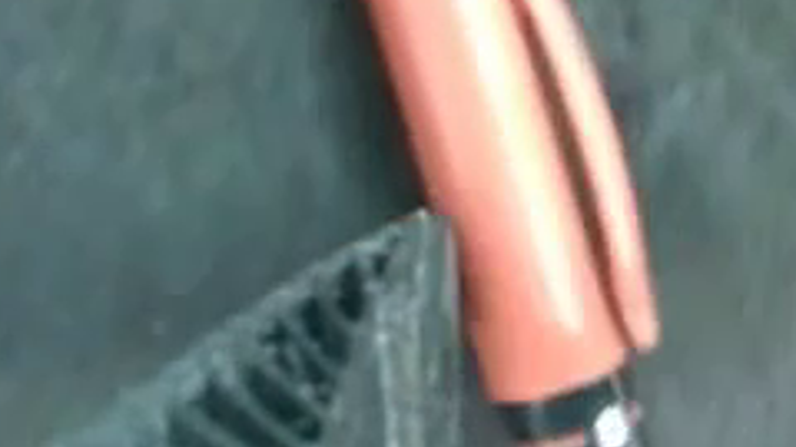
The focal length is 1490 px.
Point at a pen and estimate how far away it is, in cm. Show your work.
Position in the image: (505, 110)
Endpoints: (487, 388), (655, 337)
Size in the image = √((655 − 487)² + (388 − 337)²) = 176 px
Actual size ≈ 1.5 cm
Distance = focal length × actual size ÷ size in the image = 1490 × 1.5 ÷ 176 = 12.7 cm
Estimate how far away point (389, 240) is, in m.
0.128
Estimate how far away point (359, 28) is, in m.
0.134
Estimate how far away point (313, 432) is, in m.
0.106
